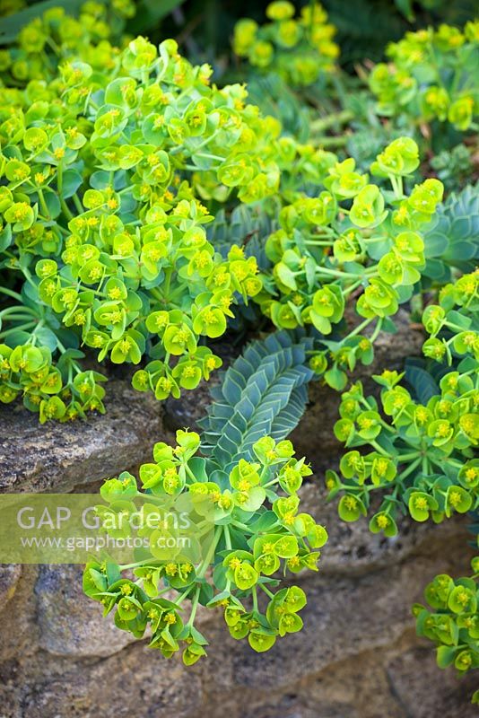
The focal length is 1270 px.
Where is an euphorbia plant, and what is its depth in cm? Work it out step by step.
Location: (231, 508)
Endpoints: (167, 656), (288, 338)
Size in the image = √((288 − 167)² + (656 − 338)²) = 340 px
Physical size ≈ 17.1 cm
Depth = focal length × physical size ÷ size in the image = 1270 × 17.1 ÷ 340 = 63.9 cm
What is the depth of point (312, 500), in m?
0.784
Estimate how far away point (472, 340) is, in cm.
69.5
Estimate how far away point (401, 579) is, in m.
0.820
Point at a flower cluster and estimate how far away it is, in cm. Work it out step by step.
Location: (350, 256)
Endpoints: (310, 365), (405, 137)
Size in the image = √((405 − 310)² + (365 − 137)²) = 247 px
Physical size ≈ 14.2 cm
Depth = focal length × physical size ÷ size in the image = 1270 × 14.2 ÷ 247 = 73.0 cm
